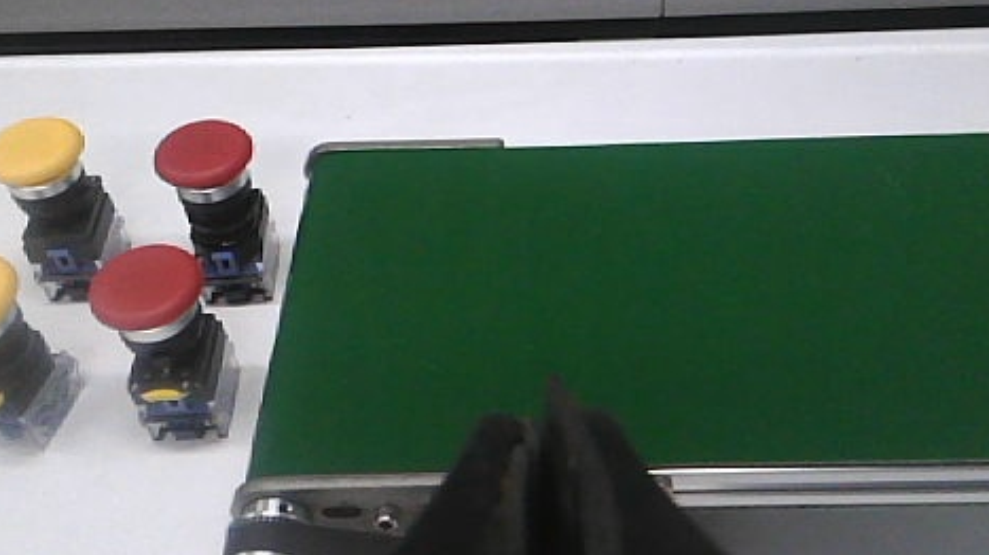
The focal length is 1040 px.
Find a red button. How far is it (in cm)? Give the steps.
Position in the image: (202, 155)
Edges: (155, 154), (250, 154)
Size in the image = 250 - 155 = 95 px
True size: about 3.7 cm
Depth = focal length * true size / size in the image = 1040 * 3.7 / 95 = 40.5 cm
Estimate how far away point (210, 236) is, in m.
0.427
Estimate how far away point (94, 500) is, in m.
0.388
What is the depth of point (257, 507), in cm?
30.8
